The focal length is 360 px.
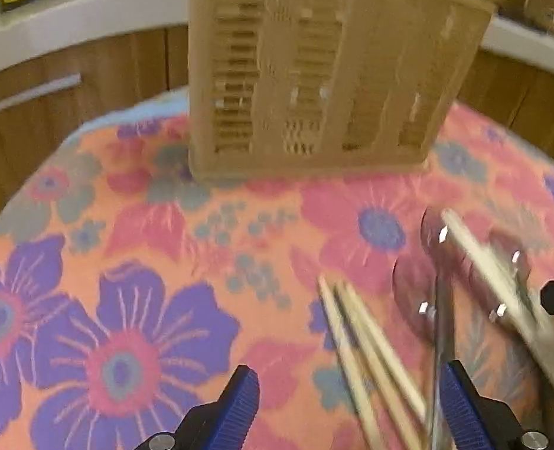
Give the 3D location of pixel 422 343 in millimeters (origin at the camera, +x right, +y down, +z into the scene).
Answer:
(75, 61, 169)

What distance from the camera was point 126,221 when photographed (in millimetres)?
218

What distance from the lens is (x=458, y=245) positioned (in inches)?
8.26

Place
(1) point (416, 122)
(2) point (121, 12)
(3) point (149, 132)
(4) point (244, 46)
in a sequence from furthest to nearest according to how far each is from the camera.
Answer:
(2) point (121, 12) > (3) point (149, 132) > (1) point (416, 122) > (4) point (244, 46)

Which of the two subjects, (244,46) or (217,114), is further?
(217,114)

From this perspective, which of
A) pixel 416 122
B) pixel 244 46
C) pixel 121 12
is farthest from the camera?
pixel 121 12

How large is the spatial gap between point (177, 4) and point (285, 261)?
0.32 meters

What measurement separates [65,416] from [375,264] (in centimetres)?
18.8

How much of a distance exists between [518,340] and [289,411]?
142 millimetres

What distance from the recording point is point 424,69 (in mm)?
209

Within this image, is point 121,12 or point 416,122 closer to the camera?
point 416,122

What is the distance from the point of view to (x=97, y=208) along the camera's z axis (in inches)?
8.85

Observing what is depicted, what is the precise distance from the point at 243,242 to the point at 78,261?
0.10 metres

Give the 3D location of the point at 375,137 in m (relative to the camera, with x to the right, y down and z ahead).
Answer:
(0.067, -0.063, 0.245)

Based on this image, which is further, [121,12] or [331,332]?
[121,12]

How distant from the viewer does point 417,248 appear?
0.711 ft

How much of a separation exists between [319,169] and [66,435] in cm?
22.6

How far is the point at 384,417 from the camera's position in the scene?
143 millimetres

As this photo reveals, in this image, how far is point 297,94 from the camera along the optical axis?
21.2 cm

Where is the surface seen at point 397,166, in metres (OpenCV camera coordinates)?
(0.091, -0.047, 0.270)

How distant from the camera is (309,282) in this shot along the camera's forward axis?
194 mm

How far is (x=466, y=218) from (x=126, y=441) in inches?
10.12

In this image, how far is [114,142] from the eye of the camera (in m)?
0.28
